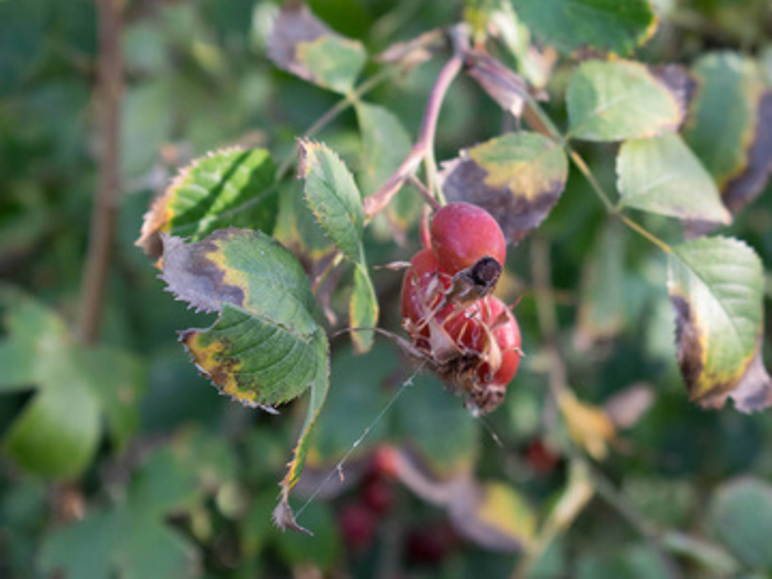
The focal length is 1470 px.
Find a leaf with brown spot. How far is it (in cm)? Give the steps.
Location: (719, 322)
Endpoints: (706, 239), (740, 410)
Apparent span = √((740 − 706)² + (410 − 239)²) = 174 px
Real span ≈ 2.5 cm
Depth = focal length × real span ÷ apparent span = 1470 × 2.5 ÷ 174 = 21.1 cm
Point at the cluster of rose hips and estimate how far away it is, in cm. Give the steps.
Location: (462, 307)
Endpoints: (449, 204), (479, 412)
Apparent span = √((479 − 449)² + (412 − 204)²) = 210 px
Real span ≈ 2.5 cm
Depth = focal length × real span ÷ apparent span = 1470 × 2.5 ÷ 210 = 17.5 cm
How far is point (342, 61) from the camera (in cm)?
22.8
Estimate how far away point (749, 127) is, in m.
0.263
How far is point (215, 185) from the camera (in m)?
0.200
